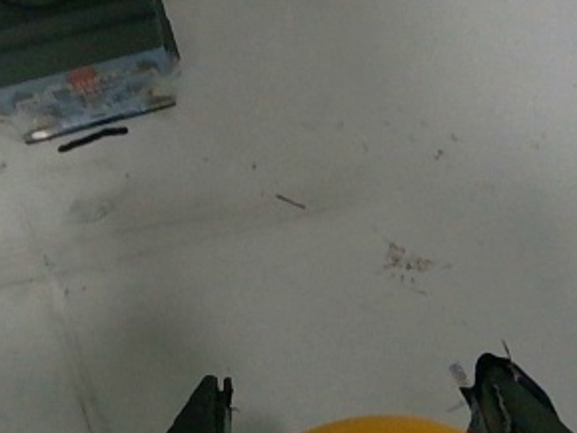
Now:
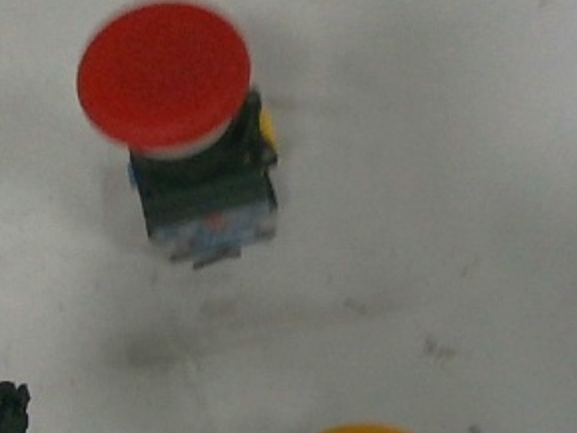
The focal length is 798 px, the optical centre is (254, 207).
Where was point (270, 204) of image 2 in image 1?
[168, 54]
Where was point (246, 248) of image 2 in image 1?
[135, 123]
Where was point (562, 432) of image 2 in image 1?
[574, 368]
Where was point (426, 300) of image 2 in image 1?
[388, 192]
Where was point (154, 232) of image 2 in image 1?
out of view
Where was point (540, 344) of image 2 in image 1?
[542, 249]
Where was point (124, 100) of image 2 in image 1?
out of view
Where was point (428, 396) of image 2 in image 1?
[393, 324]
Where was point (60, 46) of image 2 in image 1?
out of view
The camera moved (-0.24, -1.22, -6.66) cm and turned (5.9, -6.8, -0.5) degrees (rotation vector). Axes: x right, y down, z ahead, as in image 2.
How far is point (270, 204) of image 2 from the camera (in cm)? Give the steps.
In image 1: (168, 54)
Lens distortion: small
Without the rotation = (168, 54) rotated by (-5.9, 6.8, 0.5) degrees = (265, 138)
Parallax in y = 138 - 204 = -66 px
Pixels from centre = 138 - 207 = -69 px
Depth = (focal length * move down - pixels from centre * move ahead) / parallax = (798 * (-1.22) - (-69) * (-6.66)) / (-66) = (-973.56 - 459.54) / (-66) = -1433.1 / (-66) = 21.7 cm
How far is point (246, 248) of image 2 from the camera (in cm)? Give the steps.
In image 1: (135, 123)
Lens distortion: small
Without the rotation = (135, 123) rotated by (-5.9, 6.8, 0.5) degrees = (231, 205)
Parallax in y = 205 - 248 = -43 px
Pixels from centre = 205 - 207 = -2 px
Depth = (focal length * move down - pixels from centre * move ahead) / parallax = (798 * (-1.22) - (-2) * (-6.66)) / (-43) = (-973.56 - 13.32) / (-43) = -986.88 / (-43) = 23.0 cm
